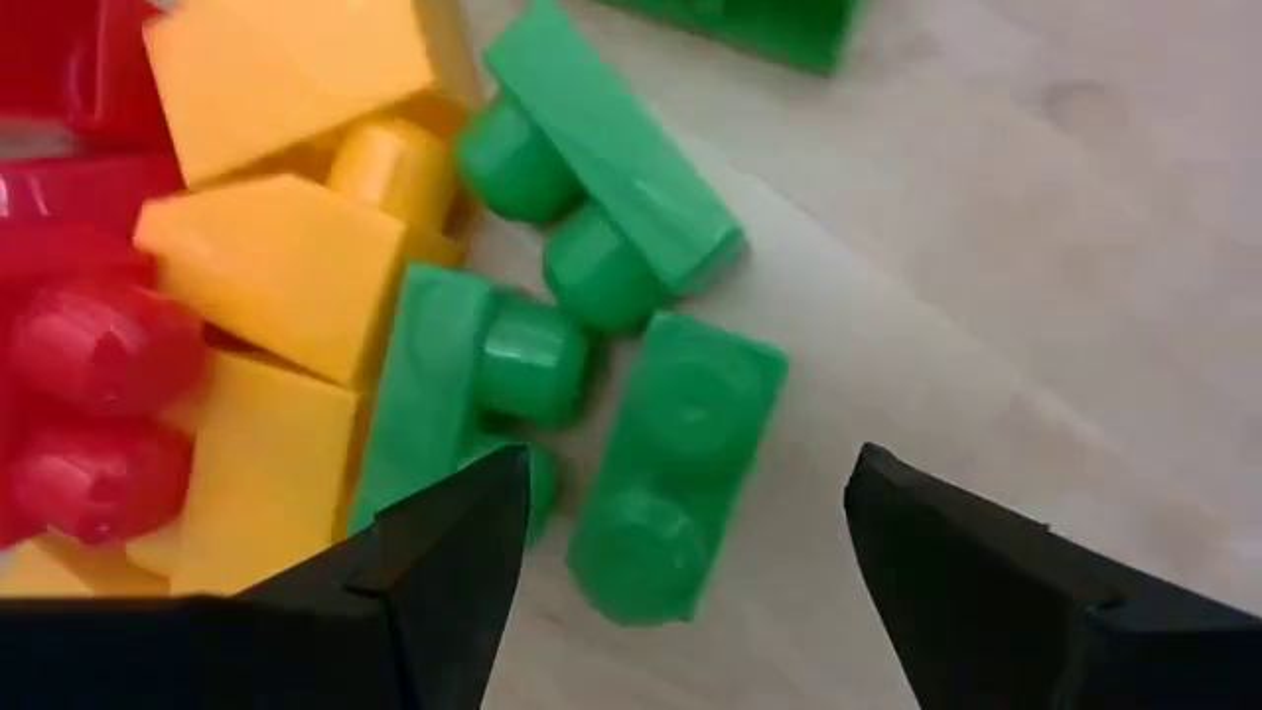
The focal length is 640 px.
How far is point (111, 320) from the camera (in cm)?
12.9
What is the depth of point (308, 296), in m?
0.143
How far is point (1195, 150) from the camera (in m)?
0.141
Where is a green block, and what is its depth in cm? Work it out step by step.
Pixel: (661, 464)
Opposite edges: (613, 620), (725, 331)
Apparent size = √((725 - 613)² + (620 - 331)²) = 310 px
True size ≈ 6.6 cm
Depth = focal length · true size / apparent size = 640 · 6.6 / 310 = 13.6 cm
